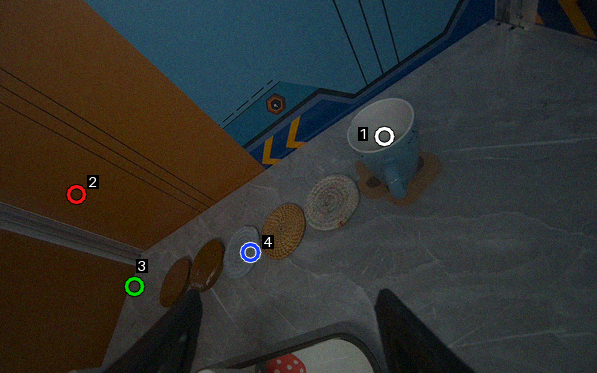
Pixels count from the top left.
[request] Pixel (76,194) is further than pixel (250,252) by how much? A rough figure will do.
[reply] Approx. 14 centimetres
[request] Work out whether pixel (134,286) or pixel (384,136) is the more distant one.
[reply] Pixel (134,286)
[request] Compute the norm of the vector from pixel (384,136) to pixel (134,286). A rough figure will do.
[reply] Approx. 82 centimetres
